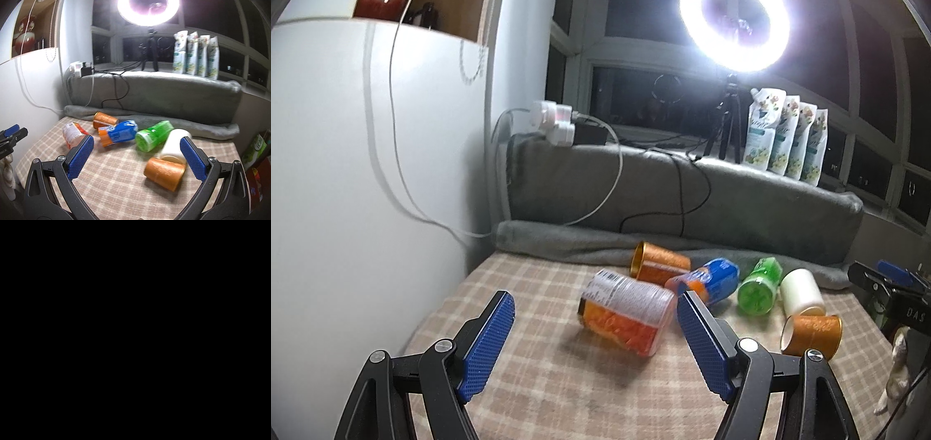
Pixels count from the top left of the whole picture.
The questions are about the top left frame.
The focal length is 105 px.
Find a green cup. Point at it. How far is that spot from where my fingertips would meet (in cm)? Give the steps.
Where the fingertips would meet: at (136, 135), depth ≈ 12.9 cm
Green cup: at (153, 135), depth ≈ 28.1 cm
Ahead = object depth - fingertip depth = 28.1 - 12.9 = 15.2 cm
Right of the fingertips ≈ 4.6 cm
Down from the fingertips ≈ 4.3 cm
Total distance = √(ahead² + right² + down²) = √(15.2² + 4.6² + 4.3²) = 16.5 cm
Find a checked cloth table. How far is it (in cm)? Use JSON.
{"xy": [118, 177], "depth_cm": 22.0}
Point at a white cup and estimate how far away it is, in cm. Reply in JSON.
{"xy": [174, 145], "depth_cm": 23.0}
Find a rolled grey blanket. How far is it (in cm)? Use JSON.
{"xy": [152, 118], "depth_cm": 36.9}
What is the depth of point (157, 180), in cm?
17.7
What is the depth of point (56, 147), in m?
0.285
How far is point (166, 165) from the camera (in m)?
0.190
